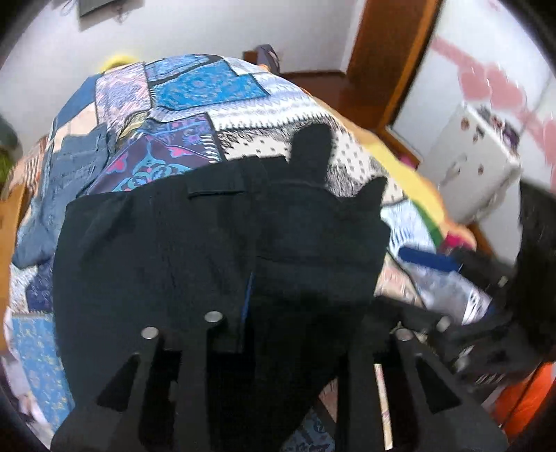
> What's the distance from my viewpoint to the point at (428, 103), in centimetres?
85
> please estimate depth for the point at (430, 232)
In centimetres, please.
26
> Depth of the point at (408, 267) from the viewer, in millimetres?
185
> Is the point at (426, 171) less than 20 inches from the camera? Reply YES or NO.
NO.
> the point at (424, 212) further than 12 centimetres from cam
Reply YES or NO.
YES.
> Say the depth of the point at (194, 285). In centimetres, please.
12
